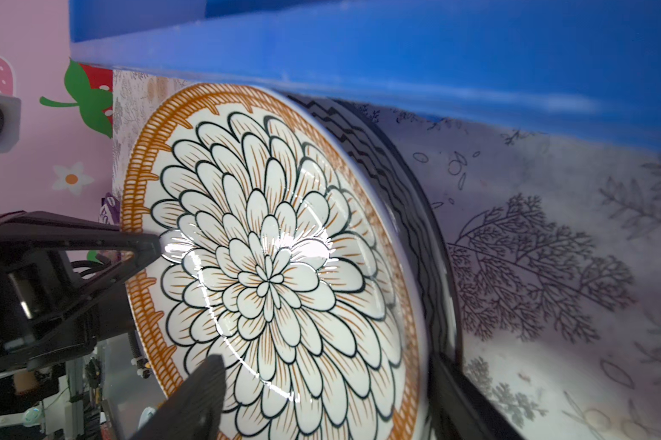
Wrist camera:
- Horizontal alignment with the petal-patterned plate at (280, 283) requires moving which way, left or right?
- Left.
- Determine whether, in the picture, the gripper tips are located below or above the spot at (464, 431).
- Above.
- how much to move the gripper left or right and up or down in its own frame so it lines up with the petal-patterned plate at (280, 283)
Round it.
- 3 cm left, 3 cm down.
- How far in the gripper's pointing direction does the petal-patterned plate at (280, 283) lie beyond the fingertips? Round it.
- About 7 cm.
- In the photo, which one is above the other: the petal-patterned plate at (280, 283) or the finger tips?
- The petal-patterned plate at (280, 283).
